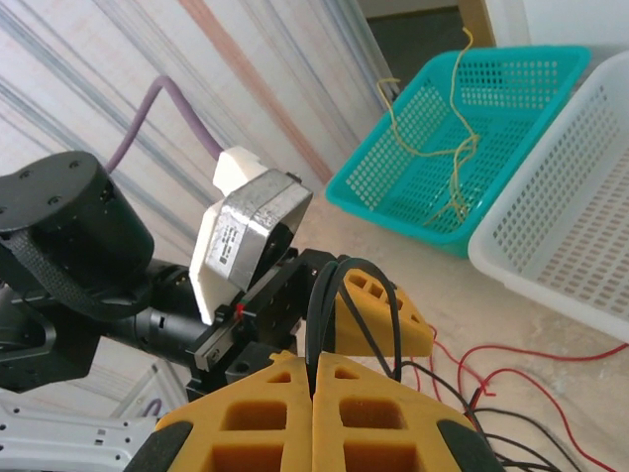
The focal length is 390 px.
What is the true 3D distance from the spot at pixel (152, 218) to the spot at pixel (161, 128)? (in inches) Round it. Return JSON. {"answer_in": 6}
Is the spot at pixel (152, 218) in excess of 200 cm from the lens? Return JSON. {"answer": false}
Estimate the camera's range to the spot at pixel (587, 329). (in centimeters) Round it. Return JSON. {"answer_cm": 43}
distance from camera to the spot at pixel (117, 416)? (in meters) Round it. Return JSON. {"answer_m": 0.76}
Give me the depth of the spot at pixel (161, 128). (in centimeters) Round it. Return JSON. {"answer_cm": 67}
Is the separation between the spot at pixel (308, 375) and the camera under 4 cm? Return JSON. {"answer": false}
